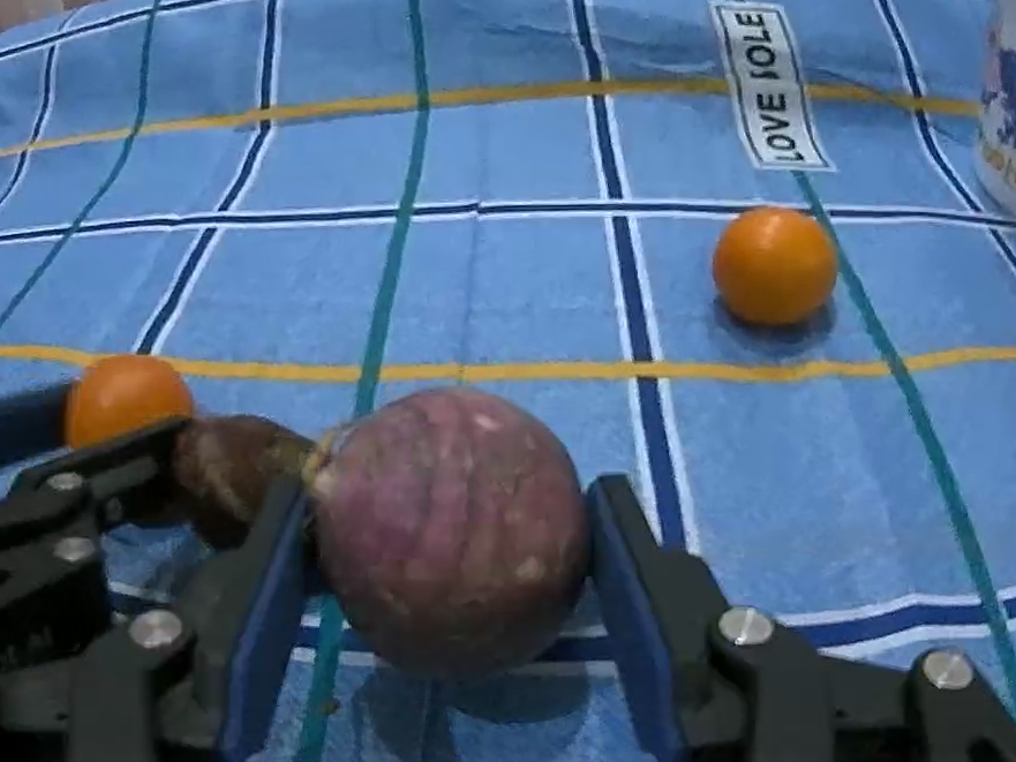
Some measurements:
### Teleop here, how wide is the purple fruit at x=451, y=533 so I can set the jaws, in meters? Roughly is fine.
0.04 m.

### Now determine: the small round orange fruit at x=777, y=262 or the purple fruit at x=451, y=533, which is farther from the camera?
The small round orange fruit.

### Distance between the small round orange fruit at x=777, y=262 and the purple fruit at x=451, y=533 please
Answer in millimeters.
132 mm.

